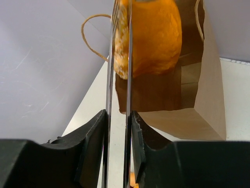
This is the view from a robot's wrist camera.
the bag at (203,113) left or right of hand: Right
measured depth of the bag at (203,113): 20.8 cm
